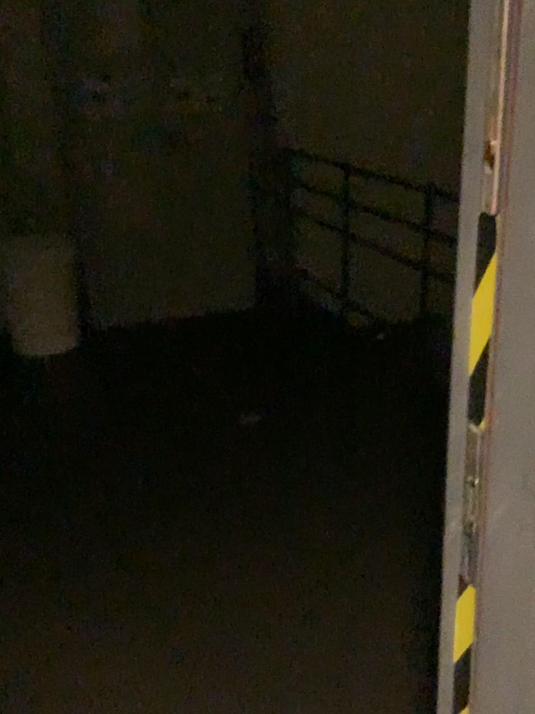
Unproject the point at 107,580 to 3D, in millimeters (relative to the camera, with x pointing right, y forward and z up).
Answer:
(-485, 2757, -680)

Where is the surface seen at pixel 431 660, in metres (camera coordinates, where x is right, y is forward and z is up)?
(0.20, 1.12, -0.38)

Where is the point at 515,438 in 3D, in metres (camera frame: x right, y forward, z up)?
(0.26, 0.96, -0.09)

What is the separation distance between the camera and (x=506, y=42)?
831 millimetres

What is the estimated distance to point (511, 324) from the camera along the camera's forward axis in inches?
36.2

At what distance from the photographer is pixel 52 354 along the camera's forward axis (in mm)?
4797

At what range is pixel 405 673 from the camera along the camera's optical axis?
231 cm

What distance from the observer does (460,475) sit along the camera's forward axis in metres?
1.01

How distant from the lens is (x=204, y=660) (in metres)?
2.37

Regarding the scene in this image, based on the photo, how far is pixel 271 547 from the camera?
290cm

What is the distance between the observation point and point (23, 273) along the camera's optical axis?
473 centimetres

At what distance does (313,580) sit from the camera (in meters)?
2.70
